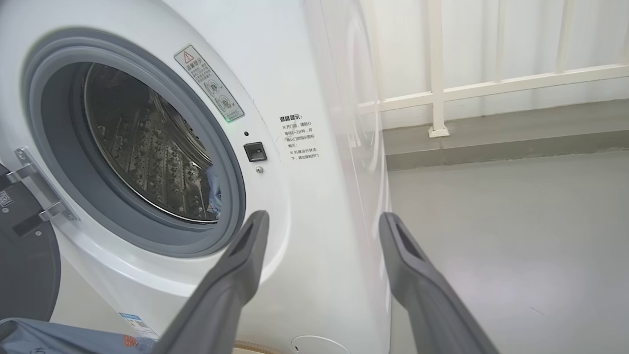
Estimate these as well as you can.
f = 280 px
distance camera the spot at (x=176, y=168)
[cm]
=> 60.2 cm
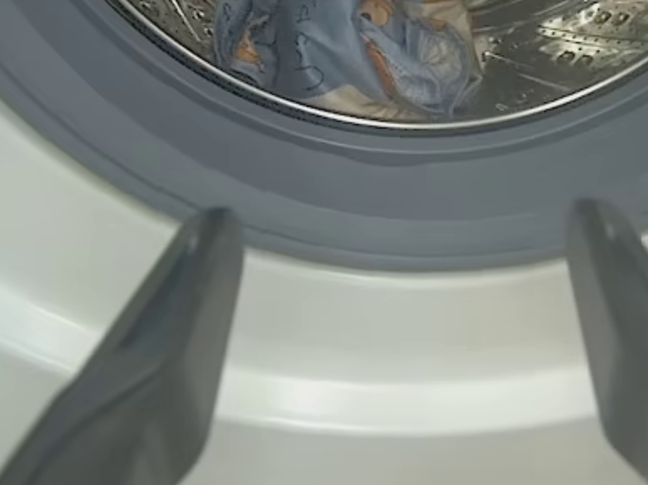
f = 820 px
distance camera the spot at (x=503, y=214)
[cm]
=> 29.8 cm
